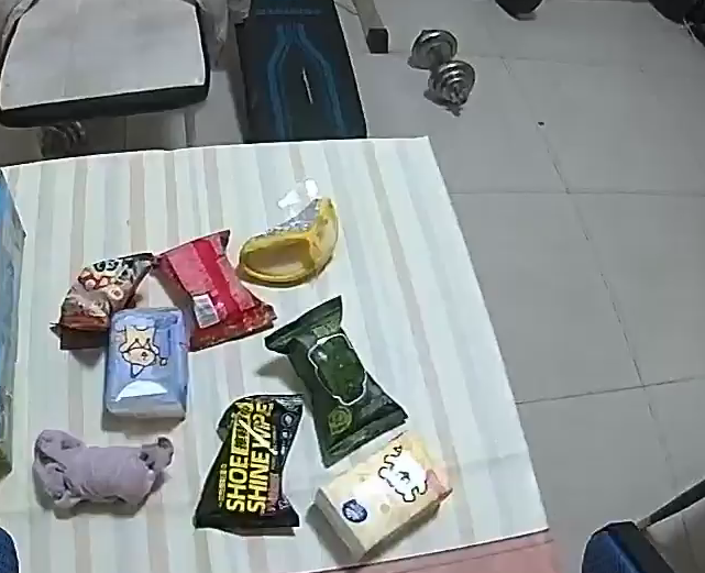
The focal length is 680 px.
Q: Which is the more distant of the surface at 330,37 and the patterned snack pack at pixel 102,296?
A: the surface at 330,37
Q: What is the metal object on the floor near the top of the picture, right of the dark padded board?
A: It is a silver dumbbell.
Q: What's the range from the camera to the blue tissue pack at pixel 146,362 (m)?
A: ~0.559 m
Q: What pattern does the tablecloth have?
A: The tablecloth has stripes in pale, muted colours.
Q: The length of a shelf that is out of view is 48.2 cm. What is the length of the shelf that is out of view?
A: 48.2 cm
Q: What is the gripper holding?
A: Nothing; no gripper is visible.
